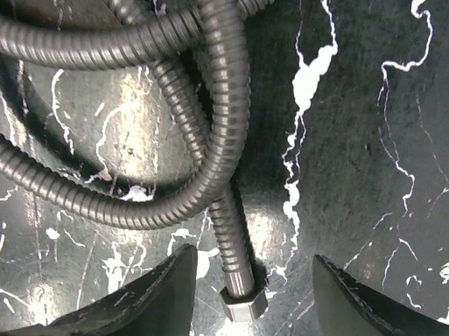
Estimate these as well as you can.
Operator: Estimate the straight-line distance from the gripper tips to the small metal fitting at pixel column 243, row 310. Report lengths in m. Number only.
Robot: 0.038
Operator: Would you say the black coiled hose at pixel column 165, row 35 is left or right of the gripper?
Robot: left
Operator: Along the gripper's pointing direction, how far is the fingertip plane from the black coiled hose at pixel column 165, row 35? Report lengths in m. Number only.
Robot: 0.044
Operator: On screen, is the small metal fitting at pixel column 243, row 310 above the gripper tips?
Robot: no
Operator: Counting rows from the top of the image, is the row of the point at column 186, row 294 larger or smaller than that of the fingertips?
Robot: larger
